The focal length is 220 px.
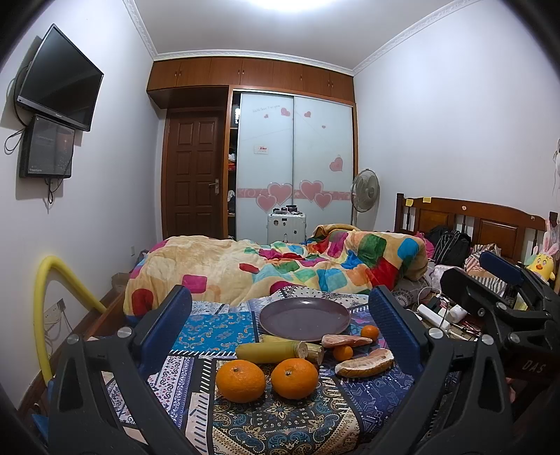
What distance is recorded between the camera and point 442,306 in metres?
0.656

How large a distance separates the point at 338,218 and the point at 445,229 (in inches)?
54.88

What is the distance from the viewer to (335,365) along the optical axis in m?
0.291

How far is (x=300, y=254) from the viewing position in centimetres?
124.9

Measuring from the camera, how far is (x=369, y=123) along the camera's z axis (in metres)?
2.123

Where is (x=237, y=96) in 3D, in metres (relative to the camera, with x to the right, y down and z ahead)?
(-0.487, -1.471, 2.097)

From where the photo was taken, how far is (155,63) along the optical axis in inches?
67.20

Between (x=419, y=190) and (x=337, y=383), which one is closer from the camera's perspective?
(x=337, y=383)

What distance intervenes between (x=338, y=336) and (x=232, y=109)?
2419 millimetres

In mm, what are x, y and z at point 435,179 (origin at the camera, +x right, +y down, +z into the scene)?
(1203, -358, 1325)

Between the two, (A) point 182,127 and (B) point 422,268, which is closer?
(B) point 422,268

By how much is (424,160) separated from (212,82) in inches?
89.34

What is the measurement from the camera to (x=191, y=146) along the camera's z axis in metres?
2.557

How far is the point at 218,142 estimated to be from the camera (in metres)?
2.622

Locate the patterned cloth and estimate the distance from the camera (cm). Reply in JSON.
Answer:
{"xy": [217, 322], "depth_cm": 42.2}

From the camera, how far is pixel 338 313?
445 millimetres

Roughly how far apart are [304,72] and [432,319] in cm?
271.1

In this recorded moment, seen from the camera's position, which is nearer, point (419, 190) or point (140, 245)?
point (419, 190)
